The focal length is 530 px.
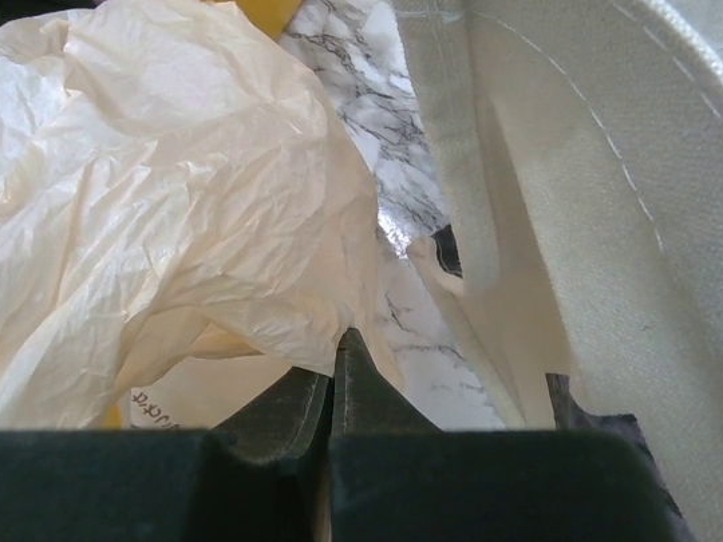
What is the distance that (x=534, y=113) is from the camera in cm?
10.7

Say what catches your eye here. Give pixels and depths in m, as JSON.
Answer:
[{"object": "beige canvas tote", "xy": [571, 146], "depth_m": 0.100}]

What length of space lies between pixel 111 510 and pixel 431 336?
12.82 inches

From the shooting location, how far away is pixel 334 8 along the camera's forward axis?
0.383m

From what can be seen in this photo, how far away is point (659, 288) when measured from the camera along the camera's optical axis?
0.087 meters

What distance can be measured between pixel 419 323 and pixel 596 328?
0.804 feet

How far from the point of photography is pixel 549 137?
0.346 feet

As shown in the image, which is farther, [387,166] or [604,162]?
[387,166]

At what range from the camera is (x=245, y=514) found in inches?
1.82

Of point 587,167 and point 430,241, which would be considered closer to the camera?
point 587,167

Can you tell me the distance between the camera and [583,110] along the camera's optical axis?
0.296ft

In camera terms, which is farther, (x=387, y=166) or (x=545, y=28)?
(x=387, y=166)

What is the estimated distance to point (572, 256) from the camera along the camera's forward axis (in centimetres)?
11.1

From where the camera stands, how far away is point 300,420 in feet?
0.272

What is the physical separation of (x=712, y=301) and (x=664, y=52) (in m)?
0.036

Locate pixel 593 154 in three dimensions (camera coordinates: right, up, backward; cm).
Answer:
(4.1, 2.1, -9.3)

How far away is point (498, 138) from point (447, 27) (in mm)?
39

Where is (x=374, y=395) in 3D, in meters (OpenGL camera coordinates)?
(0.002, -0.022, -0.094)
